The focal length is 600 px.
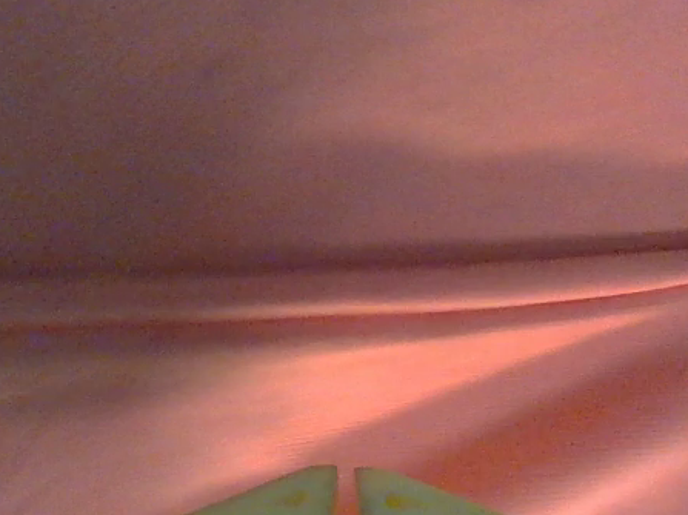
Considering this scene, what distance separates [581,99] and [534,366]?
61 millimetres

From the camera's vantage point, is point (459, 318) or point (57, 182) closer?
point (57, 182)

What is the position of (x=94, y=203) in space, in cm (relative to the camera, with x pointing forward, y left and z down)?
(11.0, 4.6, -1.0)

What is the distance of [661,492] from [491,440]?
0.177 ft

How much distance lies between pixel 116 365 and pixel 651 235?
4.82 inches

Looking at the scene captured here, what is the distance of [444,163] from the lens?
0.125 metres

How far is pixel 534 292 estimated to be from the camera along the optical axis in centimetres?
13.6

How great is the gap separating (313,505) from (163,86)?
77mm

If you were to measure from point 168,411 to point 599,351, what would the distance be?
0.100 metres

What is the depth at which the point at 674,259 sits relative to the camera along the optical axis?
143mm

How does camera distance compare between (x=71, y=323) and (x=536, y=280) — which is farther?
(x=536, y=280)

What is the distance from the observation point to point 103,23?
105mm

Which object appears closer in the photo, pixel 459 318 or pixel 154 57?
pixel 154 57

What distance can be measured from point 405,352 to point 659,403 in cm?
7.0

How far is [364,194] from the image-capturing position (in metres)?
0.122

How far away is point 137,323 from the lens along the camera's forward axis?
0.380 feet

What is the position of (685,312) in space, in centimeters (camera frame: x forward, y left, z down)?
(14.8, -8.4, 1.4)

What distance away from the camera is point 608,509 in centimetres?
15.1

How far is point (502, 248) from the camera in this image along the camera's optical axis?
0.132 metres

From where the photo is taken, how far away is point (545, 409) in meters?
0.143

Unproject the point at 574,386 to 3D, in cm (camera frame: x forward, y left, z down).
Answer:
(14.3, -5.6, 3.1)
